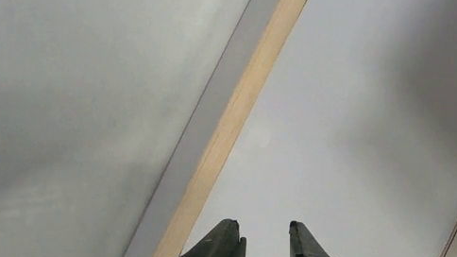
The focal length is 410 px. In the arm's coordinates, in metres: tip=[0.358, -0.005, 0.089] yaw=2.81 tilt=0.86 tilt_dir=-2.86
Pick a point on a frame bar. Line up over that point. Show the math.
Frame bar: pixel (258, 83)
Going straight down, the gripper lands at: (159, 167)
Error right in the picture: about 0.050 m
Error up in the picture: about 0.037 m
Picture right, in the arm's axes = (cos(yaw), sin(yaw)) = (cos(2.81), sin(2.81)) = (-0.946, 0.326)
Picture up, in the arm's axes = (-sin(yaw), cos(yaw)) = (-0.326, -0.946)
Move = error right * picture right + error up * picture up = 0.050 * (-0.946, 0.326) + 0.037 * (-0.326, -0.946) = (-0.059, -0.019) m
New position = tip + move = (0.358, -0.005) + (-0.059, -0.019) = (0.299, -0.024) m
Distance to move = sqrt((-0.059)^2 + (-0.019)^2) = 0.062 m
Lined up to begin with (within 0.02 m)? 0.062 >= 0.02, so no
